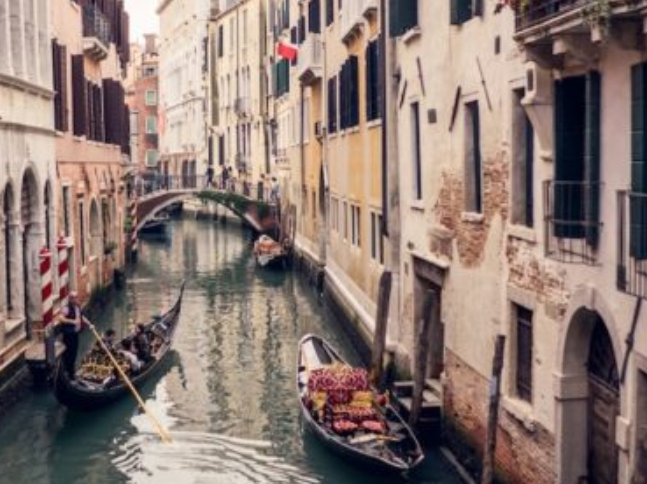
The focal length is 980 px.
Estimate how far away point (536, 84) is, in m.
7.711
